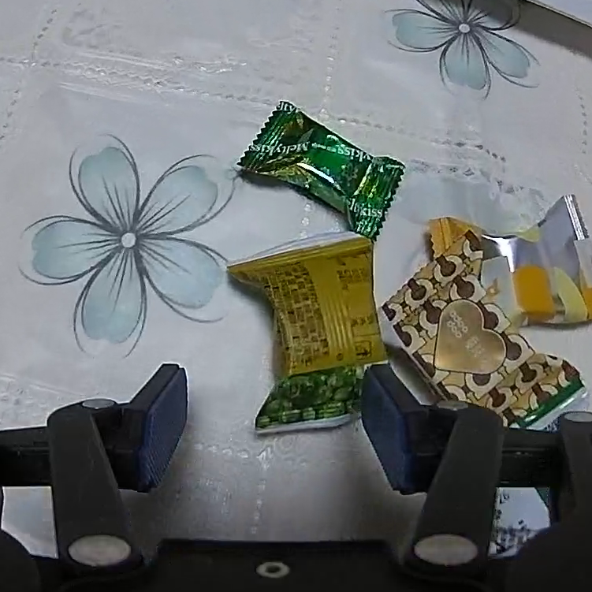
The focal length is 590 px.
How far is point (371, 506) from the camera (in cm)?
19.0
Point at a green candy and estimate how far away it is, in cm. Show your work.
Pixel: (298, 151)
Opposite edges: (259, 133), (390, 204)
Span in the image = sqrt((390 - 259)^2 + (204 - 133)^2) = 149 px
Actual span: about 5.7 cm
Distance = focal length * actual span / span in the image = 590 * 5.7 / 149 = 22.6 cm
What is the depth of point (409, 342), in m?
0.193
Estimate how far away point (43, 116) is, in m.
0.224
